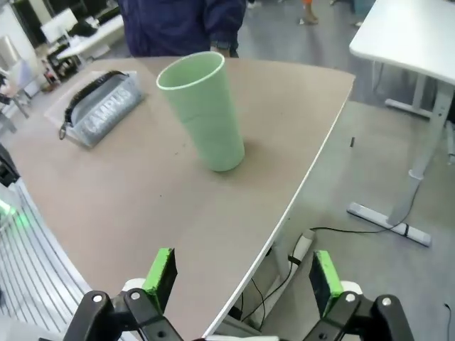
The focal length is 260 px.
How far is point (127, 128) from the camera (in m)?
0.550
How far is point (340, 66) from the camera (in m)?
2.038
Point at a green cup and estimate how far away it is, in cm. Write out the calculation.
Position in the image: (222, 141)
Endpoints: (178, 119), (234, 106)
Span in the image = sqrt((234 - 178)^2 + (119 - 106)^2) = 57 px
Actual span: about 7.1 cm
Distance from the camera = focal length * actual span / span in the image = 260 * 7.1 / 57 = 32.4 cm
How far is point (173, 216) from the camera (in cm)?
36.4
